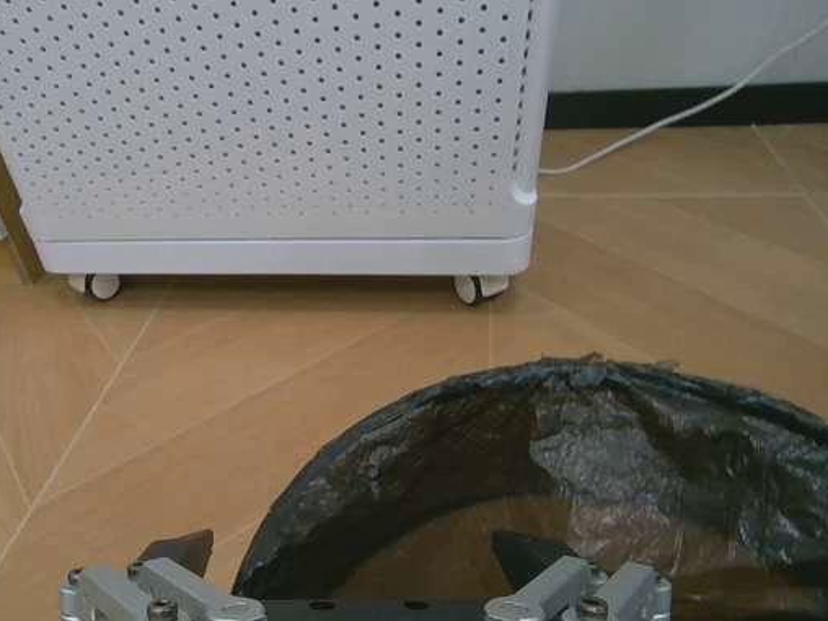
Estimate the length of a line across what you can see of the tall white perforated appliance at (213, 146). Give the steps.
Real size: about 53.4 cm
Edges: (0, 146), (538, 146)
Apparent size = 538 - 0 = 538 px
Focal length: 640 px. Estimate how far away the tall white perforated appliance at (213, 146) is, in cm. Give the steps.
Distance from the camera = focal length * real size / apparent size = 640 * 53.4 / 538 = 63.5 cm
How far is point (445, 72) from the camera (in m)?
0.54
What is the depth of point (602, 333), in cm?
66.1
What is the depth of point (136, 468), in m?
0.59
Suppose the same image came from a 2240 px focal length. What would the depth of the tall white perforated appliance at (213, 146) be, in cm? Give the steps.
Distance from the camera = focal length * real size / apparent size = 2240 * 53.4 / 538 = 222.3 cm
